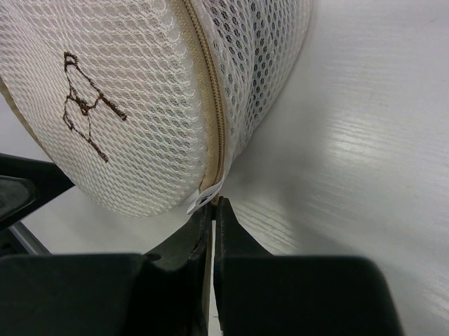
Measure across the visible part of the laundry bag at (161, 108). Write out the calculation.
Physical size ~ 14.9 cm
Edge pixels: (17, 108), (269, 108)
Size in pixels = 269 - 17 = 252 px
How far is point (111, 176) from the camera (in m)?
0.14
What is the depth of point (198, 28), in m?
0.09
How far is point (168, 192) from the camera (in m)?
0.13
